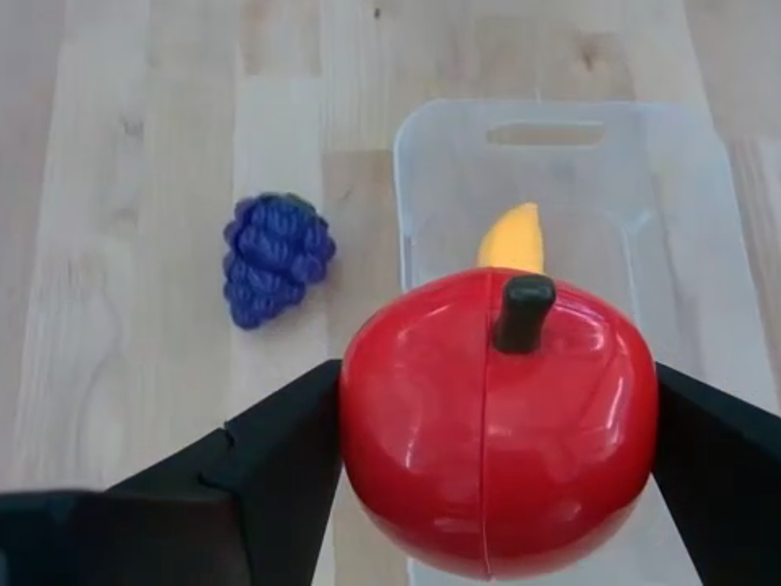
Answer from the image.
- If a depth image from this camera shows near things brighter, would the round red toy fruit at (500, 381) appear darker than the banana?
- no
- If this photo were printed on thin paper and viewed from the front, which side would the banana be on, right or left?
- right
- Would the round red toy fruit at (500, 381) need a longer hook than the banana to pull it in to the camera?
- no
